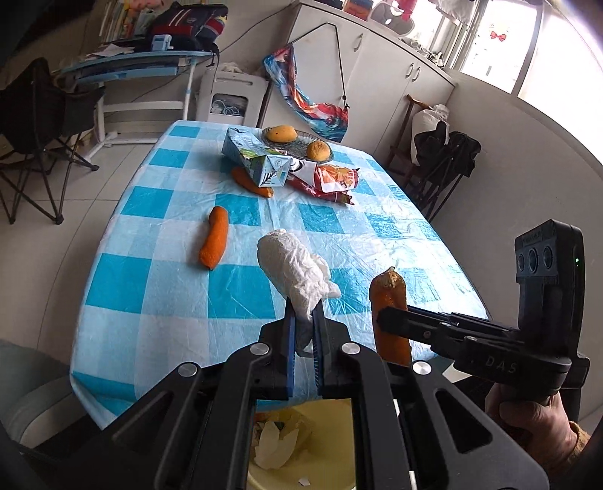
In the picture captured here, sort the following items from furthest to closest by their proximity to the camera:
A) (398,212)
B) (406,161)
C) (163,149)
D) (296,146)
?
(406,161) > (296,146) > (398,212) > (163,149)

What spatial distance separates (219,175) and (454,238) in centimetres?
147.1

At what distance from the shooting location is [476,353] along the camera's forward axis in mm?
82

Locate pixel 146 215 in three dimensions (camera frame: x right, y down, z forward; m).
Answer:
(-0.164, -0.032, 0.208)

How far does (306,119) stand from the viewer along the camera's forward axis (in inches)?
44.97

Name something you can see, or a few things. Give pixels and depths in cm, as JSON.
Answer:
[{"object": "crumpled white tissue", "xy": [294, 271], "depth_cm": 11.0}, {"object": "yellow bin", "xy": [301, 444], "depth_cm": 36.6}]

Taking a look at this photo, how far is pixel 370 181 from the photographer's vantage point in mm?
440

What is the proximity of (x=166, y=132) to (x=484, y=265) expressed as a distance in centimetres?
157.5

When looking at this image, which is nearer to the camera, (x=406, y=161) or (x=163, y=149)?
(x=163, y=149)

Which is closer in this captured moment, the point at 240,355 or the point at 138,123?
the point at 240,355

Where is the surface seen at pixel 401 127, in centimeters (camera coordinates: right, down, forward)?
(68.0, -78.1, 130.4)

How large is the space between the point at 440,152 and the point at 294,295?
1253 millimetres

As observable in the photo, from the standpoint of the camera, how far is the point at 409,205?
0.417 m

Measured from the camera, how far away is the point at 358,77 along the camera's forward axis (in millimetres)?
1041

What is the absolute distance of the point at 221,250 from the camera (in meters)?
0.197

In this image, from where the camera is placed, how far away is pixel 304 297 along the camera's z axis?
10.3 cm

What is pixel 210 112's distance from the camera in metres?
1.046

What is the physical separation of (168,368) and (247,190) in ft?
0.765
